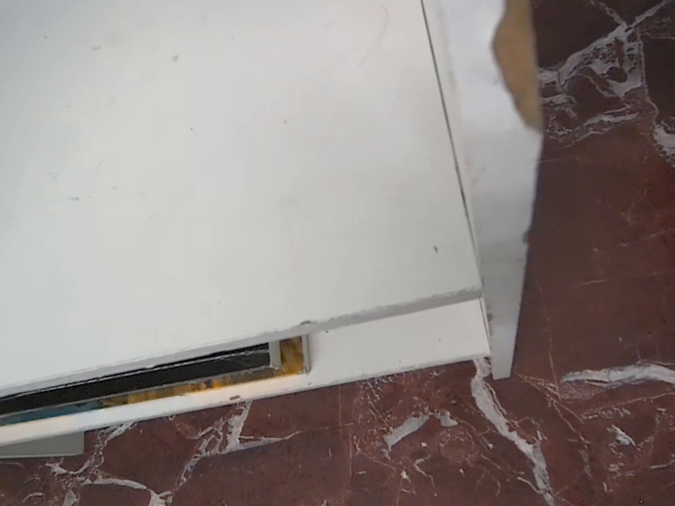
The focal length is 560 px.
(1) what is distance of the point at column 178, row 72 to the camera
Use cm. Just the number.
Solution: 19.1
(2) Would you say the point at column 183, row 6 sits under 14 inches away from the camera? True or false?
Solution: true
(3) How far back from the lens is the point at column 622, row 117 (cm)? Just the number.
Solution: 39.9
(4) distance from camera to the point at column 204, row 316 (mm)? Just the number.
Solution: 164
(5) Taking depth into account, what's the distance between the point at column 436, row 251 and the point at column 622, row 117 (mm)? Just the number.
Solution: 320
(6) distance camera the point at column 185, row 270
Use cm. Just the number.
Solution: 17.0
